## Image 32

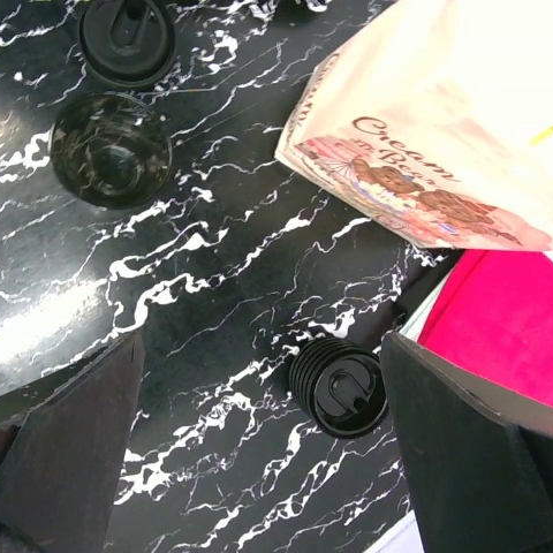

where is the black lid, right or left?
left
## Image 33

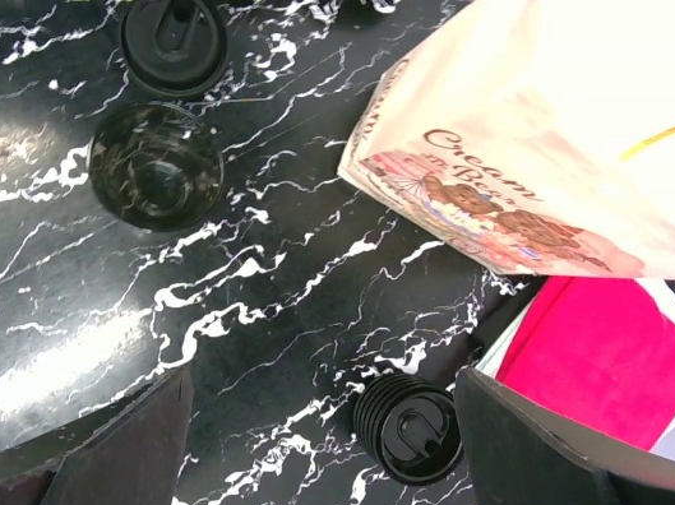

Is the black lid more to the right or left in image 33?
left
